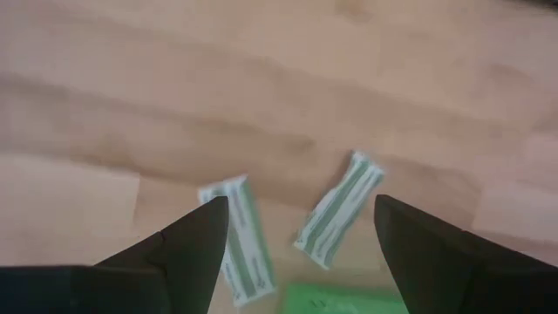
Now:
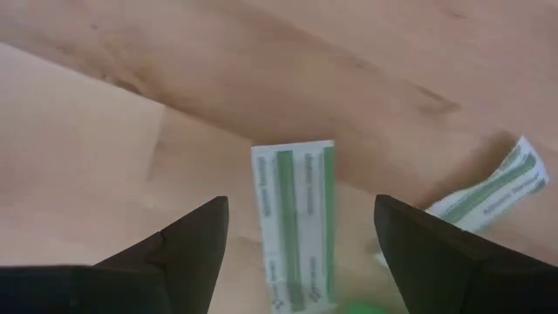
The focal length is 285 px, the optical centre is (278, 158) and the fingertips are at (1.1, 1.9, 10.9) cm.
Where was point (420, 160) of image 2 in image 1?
[303, 176]
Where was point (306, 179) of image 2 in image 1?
[235, 202]
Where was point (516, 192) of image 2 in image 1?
[366, 184]
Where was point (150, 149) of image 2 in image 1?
[132, 203]
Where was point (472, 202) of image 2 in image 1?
[342, 196]
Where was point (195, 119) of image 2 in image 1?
[158, 180]
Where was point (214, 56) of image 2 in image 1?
[166, 141]
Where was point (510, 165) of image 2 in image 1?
[352, 170]
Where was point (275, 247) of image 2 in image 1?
[226, 253]
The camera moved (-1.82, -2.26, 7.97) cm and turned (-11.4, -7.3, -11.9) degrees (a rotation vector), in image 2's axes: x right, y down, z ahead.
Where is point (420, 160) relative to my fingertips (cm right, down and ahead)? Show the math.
In image 1: (303, 176)
Lens distortion: small
Without the rotation = (303, 176) rotated by (11.4, 7.3, 11.9) degrees = (342, 128)
Shift in x = 342 - 420 = -78 px
Pixels from centre = 342 - 278 = 64 px
Depth = (focal length · move right - pixels from centre · move ahead) / shift = (285 · (-1.82) - 64 · 7.97) / (-78) = (-518.7 - 510.08) / (-78) = -1028.78 / (-78) = 13.2 cm
Right of the camera = (x - centre x) · depth / focal length = (420 - 278) · 13.2 / 285 = 6.6 cm
Down from the camera = (y - centre y) · depth / focal length = (160 - 158) · 13.2 / 285 = 0.1 cm
Offset = (right, down, depth) - fingertips = (6.6, 0.1, 13.2) - (1.1, 1.9, 10.9) = (5.5, -1.8, 2.3) cm
Between the fingers? no
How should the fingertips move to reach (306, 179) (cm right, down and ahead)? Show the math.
In image 1: (235, 202)
Lens distortion: small
Without the rotation = (235, 202) rotated by (11.4, 7.3, 11.9) degrees = (270, 139)
Shift in y = 139 - 179 = -40 px
Pixels from centre = 139 - 158 = -19 px
Depth = (focal length · move down - pixels from centre · move ahead) / shift = (285 · (-2.26) - (-19) · 7.97) / (-40) = (-644.1 - (-151.43)) / (-40) = -492.67 / (-40) = 12.3 cm
Right of the camera = (x - centre x) · depth / focal length = (306 - 278) · 12.3 / 285 = 1.2 cm
Down from the camera = (y - centre y) · depth / focal length = (179 - 158) · 12.3 / 285 = 0.9 cm
Offset = (right, down, depth) - fingertips = (1.2, 0.9, 12.3) - (1.1, 1.9, 10.9) = (0.1, -1.0, 1.4) cm
Between the fingers? no
